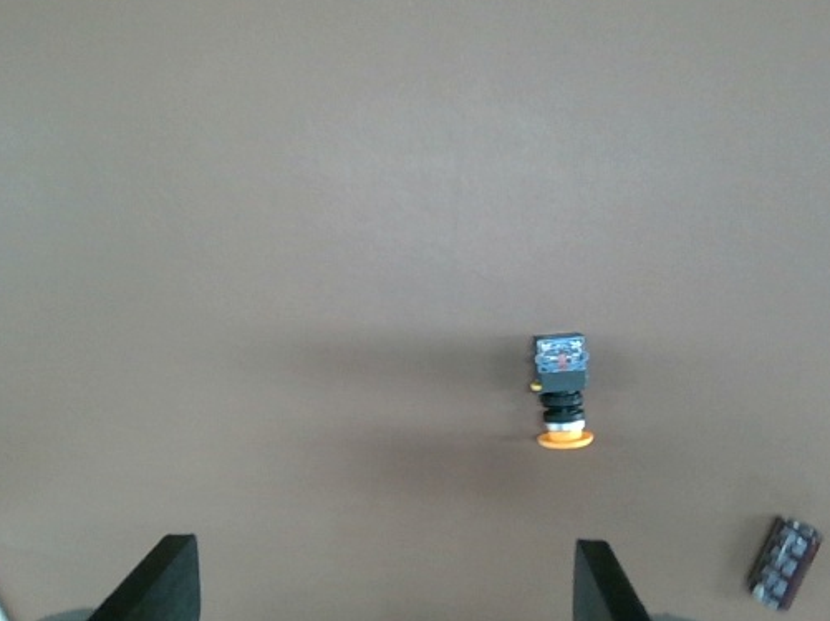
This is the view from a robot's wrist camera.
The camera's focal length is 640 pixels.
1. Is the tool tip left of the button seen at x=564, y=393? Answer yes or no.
Yes
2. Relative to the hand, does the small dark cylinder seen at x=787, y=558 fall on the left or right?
Confirmed: right.
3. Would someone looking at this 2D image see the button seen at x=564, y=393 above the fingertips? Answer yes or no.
Yes.
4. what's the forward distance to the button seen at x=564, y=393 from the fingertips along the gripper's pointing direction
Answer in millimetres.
288 mm along the approach axis.
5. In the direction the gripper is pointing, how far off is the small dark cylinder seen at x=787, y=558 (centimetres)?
27.4 cm or so.
